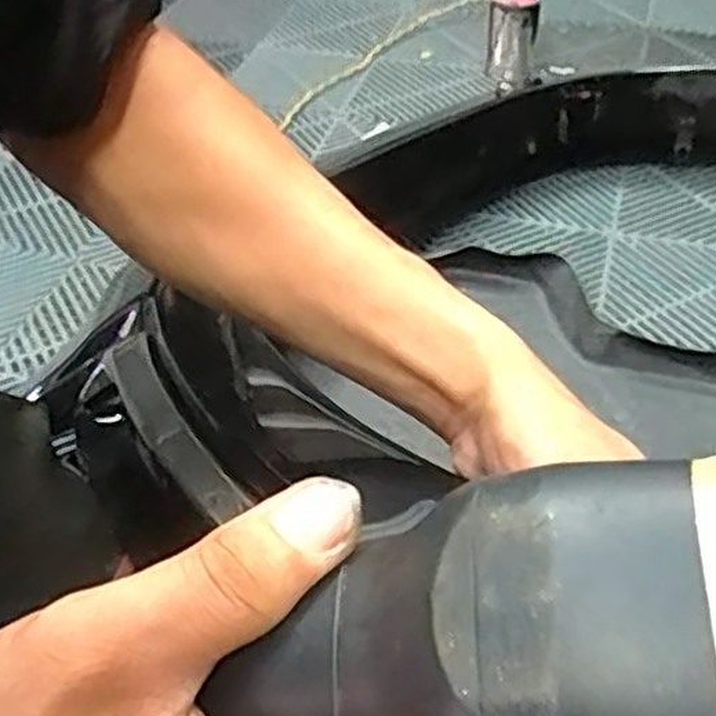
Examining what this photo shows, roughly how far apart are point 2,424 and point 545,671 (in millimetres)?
421

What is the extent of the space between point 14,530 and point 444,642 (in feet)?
1.20

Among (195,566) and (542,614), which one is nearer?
(542,614)

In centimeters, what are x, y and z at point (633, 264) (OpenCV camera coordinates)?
(32.3, -10.3, 104.2)

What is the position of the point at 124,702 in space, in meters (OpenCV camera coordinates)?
(-0.045, 0.067, 0.161)

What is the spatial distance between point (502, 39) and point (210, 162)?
40.39 inches

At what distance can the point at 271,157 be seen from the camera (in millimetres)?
381

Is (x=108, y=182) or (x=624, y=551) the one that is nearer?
(x=624, y=551)

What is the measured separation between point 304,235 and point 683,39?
1.22m

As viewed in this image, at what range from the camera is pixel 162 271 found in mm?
392

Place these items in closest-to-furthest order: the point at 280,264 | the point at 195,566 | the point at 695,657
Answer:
1. the point at 695,657
2. the point at 195,566
3. the point at 280,264

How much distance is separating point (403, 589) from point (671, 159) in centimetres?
106.6

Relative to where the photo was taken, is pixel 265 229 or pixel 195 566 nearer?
pixel 195 566

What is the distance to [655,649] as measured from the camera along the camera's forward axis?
0.14 m

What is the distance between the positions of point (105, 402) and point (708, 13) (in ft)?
4.25

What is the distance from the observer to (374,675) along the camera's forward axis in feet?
0.53

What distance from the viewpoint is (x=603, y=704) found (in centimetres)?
13.6

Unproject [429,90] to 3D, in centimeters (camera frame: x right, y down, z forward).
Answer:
(10.3, -37.1, 131.6)

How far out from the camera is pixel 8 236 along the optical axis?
1063 mm

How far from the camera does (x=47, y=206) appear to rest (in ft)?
3.55

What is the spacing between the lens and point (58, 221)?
41.98 inches

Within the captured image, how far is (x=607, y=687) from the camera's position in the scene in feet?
0.45

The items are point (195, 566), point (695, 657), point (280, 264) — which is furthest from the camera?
point (280, 264)
